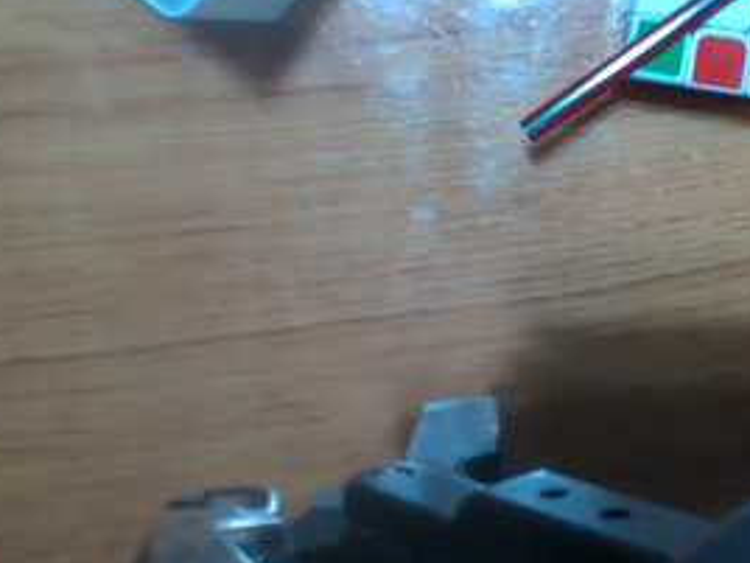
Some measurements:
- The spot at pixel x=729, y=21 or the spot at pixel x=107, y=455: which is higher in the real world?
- the spot at pixel x=729, y=21
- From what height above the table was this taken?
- 42.5 centimeters
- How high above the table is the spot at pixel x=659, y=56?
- 5.4 centimeters
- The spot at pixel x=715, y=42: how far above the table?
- 5.5 centimeters
